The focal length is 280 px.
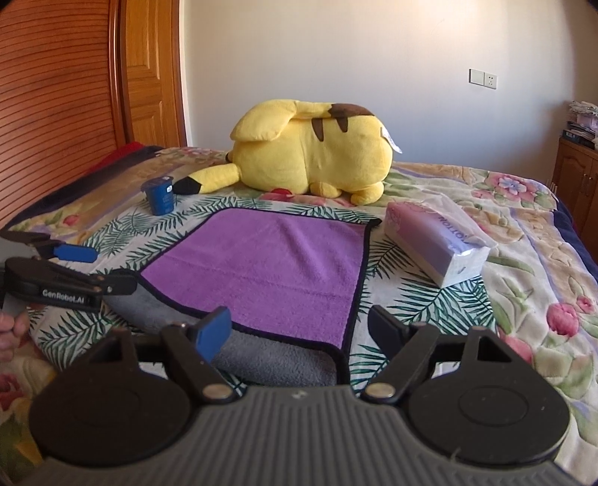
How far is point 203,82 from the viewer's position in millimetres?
1591

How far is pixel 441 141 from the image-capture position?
4.419ft

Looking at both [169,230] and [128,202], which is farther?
[128,202]

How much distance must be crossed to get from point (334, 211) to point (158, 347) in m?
0.455

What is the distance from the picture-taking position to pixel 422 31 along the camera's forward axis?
3.460 feet

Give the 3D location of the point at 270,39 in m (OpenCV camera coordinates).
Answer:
(-0.185, -1.242, 1.326)

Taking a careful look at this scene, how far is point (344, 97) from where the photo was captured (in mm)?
1407

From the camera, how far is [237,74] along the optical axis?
150.3 centimetres

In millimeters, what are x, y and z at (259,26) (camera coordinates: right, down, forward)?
(-252, -1341, 1290)

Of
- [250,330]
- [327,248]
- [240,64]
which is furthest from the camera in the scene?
[240,64]

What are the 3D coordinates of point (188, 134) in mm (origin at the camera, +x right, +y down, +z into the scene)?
(-828, -819, 1804)

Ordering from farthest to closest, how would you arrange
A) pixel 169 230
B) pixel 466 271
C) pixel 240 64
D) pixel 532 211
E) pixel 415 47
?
1. pixel 240 64
2. pixel 415 47
3. pixel 532 211
4. pixel 169 230
5. pixel 466 271

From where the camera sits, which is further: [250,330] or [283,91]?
[283,91]

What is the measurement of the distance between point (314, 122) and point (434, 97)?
108.9 cm

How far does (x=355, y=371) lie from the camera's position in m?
0.230

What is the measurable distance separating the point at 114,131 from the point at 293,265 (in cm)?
88.7

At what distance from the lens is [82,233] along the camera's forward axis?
473 mm

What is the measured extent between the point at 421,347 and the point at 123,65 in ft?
3.675

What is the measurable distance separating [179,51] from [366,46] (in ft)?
4.125

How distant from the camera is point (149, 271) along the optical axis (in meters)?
0.340

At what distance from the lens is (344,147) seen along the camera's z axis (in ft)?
1.847

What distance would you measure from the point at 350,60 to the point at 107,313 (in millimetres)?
1591
